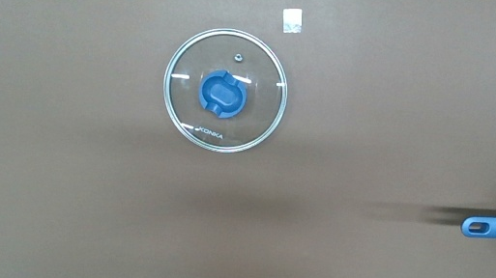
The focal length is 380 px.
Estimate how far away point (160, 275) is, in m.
0.601
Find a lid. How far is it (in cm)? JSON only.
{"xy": [225, 90], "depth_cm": 47.8}
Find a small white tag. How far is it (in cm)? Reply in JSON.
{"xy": [292, 18], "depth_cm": 51.1}
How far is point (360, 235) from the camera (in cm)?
59.3
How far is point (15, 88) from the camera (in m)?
0.523
